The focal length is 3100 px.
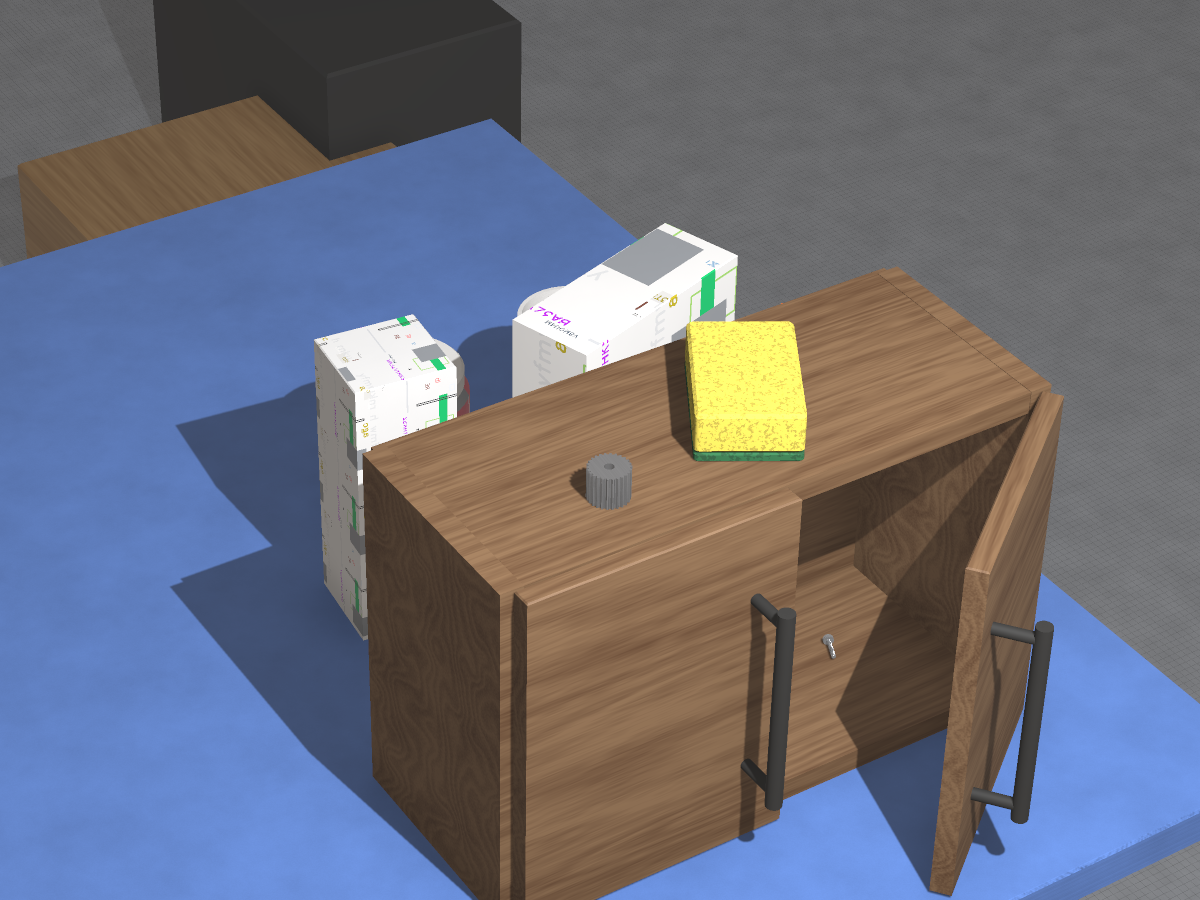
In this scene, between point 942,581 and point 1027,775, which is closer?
point 1027,775

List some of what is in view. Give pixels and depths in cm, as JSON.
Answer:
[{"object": "gear", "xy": [608, 481], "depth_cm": 175.6}]

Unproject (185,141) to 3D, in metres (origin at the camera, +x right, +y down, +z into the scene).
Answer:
(-0.507, -0.378, 3.790)

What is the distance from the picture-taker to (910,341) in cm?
191.4

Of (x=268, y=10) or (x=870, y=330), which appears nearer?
(x=870, y=330)

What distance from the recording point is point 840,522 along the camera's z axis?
208.2cm

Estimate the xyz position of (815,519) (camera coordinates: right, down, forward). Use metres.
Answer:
(0.144, 0.046, 2.066)

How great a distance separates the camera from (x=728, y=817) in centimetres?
189.7

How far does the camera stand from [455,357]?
2128 millimetres

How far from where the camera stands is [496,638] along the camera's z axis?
172.5 cm

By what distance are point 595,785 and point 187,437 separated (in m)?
0.57

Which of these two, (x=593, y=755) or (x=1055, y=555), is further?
(x=1055, y=555)

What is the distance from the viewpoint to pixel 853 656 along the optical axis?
2.04m

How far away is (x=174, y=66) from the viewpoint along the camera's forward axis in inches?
161.00

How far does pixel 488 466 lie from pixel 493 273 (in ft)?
2.13

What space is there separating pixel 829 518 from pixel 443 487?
381 mm

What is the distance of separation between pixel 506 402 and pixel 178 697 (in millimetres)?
331

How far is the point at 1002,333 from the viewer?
3899 millimetres
